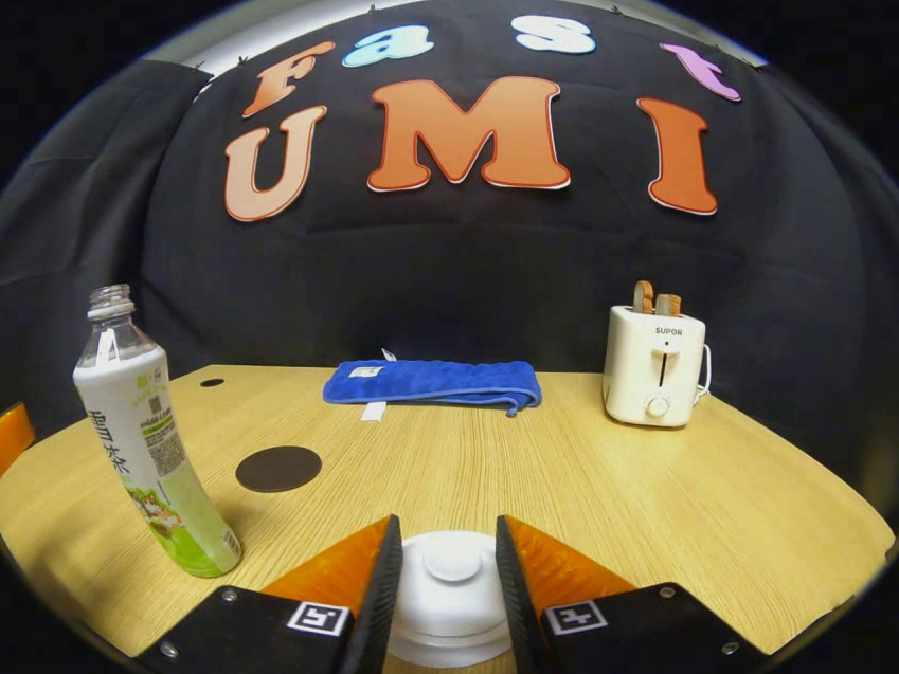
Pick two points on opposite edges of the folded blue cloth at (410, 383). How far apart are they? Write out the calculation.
True size ~ 35.2 cm
Edge pixels: (324, 385), (538, 382)
Apparent size = sqrt((538 - 324)**2 + (385 - 382)**2) = 214 px
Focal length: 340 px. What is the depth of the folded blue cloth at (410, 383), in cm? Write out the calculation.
Depth = focal length * true size / apparent size = 340 * 35.2 / 214 = 55.9 cm
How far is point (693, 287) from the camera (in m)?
0.52
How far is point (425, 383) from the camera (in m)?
0.53
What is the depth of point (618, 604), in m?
0.06
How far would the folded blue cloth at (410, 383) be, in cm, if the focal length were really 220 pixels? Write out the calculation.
Depth = focal length * true size / apparent size = 220 * 35.2 / 214 = 36.2 cm
